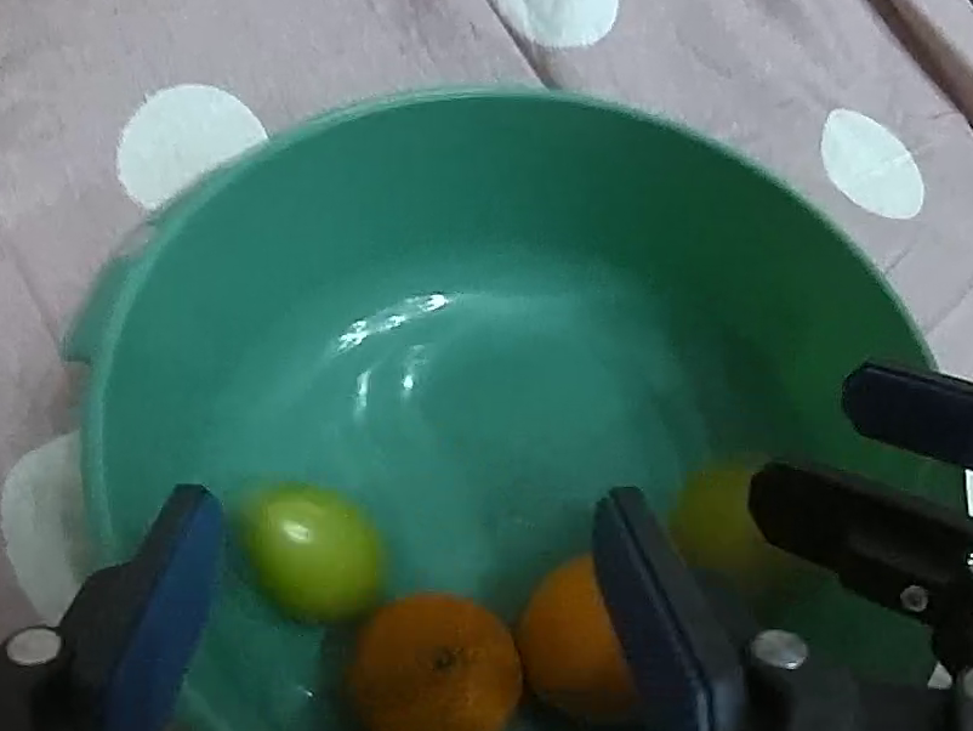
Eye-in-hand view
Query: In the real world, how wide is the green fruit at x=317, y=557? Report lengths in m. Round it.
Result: About 0.03 metres across.
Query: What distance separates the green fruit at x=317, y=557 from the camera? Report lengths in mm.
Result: About 169 millimetres.
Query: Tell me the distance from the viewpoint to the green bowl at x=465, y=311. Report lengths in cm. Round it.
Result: 25 centimetres, roughly.
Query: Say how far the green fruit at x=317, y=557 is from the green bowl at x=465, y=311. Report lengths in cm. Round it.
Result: About 11 centimetres, straight-line.
